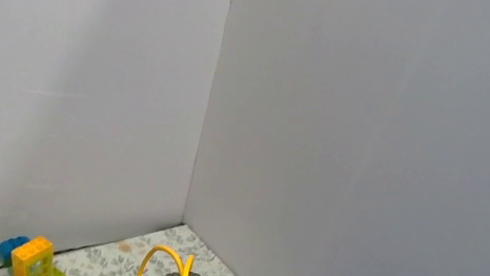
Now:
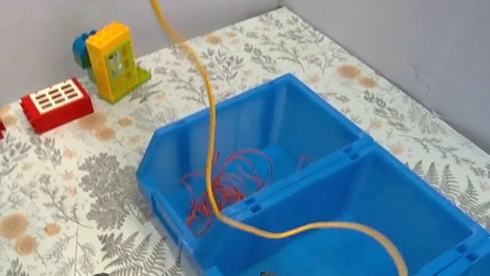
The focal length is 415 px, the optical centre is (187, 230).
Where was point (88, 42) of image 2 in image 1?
[14, 253]
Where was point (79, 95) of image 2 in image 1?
out of view
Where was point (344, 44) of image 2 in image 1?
[230, 265]
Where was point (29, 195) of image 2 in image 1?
out of view
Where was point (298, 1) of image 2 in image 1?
[197, 222]
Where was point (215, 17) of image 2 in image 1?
[128, 226]
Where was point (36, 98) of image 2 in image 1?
out of view
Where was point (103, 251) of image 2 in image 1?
out of view
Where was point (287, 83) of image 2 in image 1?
out of view
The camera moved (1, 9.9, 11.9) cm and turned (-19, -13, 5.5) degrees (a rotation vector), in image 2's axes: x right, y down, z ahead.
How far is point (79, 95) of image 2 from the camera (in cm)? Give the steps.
Same point in image 1: out of view, so can't triangulate
Depth by eye ≈ 65.6 cm
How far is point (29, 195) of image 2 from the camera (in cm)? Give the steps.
Same point in image 1: out of view, so can't triangulate
Depth by eye ≈ 58.4 cm
